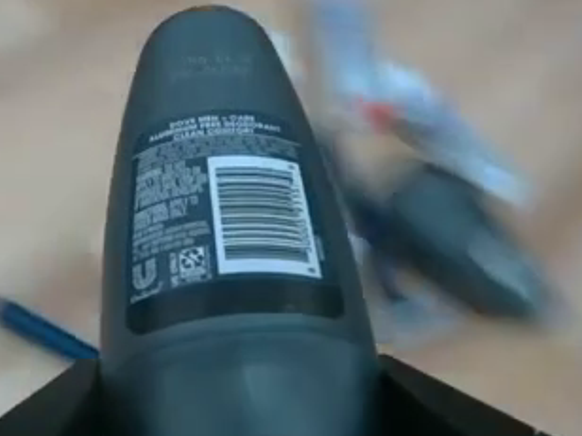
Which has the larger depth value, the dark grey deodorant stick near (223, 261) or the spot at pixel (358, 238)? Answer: spot at pixel (358, 238)
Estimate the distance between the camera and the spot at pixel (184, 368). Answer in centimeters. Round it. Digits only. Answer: 8
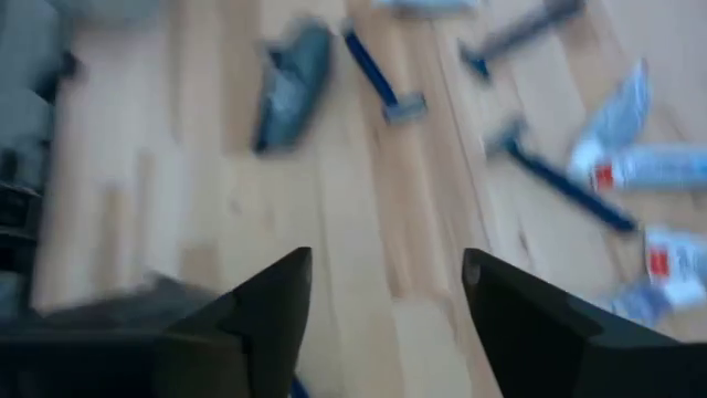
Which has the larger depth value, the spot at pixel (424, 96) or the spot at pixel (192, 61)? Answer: spot at pixel (192, 61)
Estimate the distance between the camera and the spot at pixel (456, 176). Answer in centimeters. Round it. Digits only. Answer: 29
